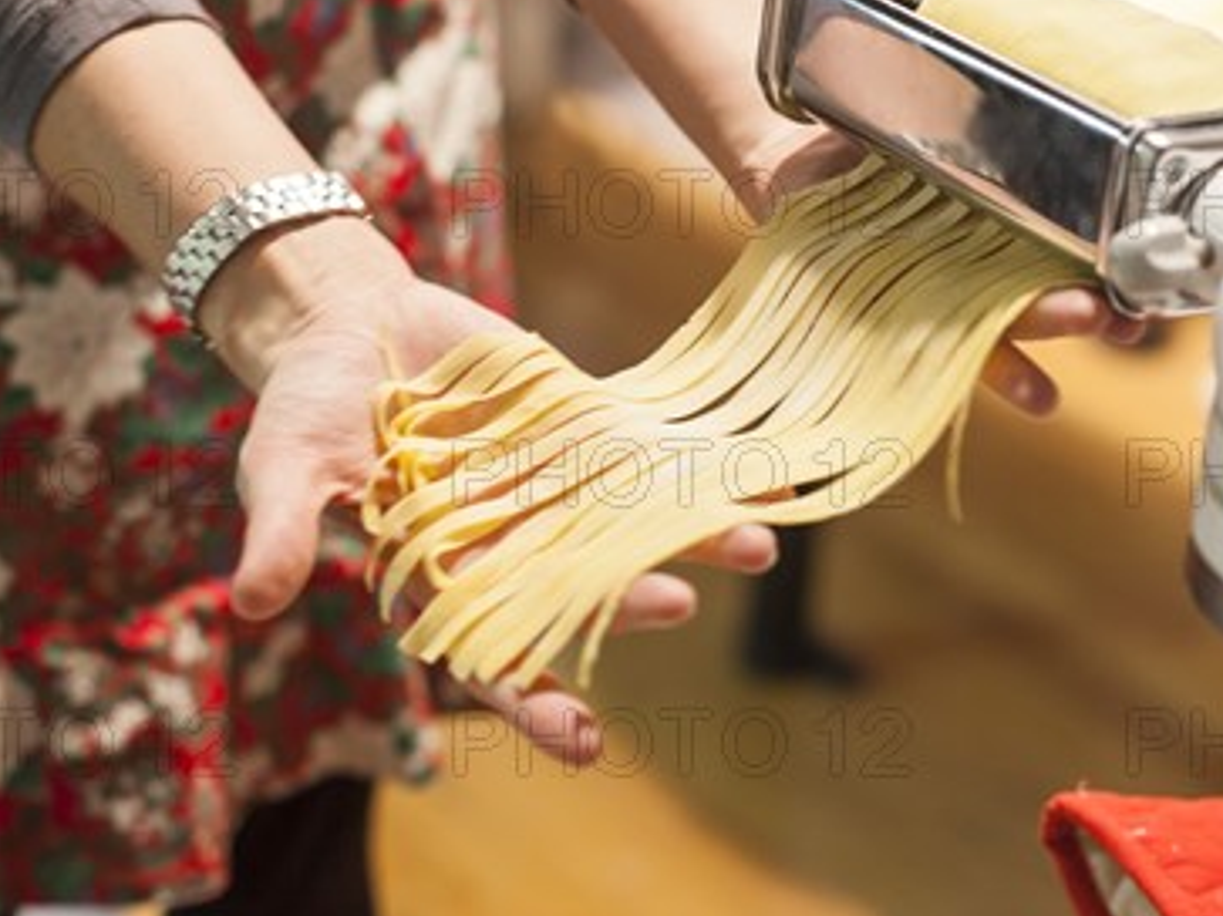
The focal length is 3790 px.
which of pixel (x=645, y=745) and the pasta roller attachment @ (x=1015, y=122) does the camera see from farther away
pixel (x=645, y=745)
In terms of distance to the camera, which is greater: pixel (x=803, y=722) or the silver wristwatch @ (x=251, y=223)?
pixel (x=803, y=722)
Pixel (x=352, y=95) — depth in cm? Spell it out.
one hundred sixty-four centimetres
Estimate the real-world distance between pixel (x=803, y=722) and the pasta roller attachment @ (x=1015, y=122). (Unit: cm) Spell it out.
one hundred fifty-one centimetres
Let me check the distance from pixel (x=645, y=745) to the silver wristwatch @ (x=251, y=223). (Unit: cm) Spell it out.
one hundred thirty-three centimetres
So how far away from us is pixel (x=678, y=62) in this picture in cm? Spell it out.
one hundred forty-five centimetres
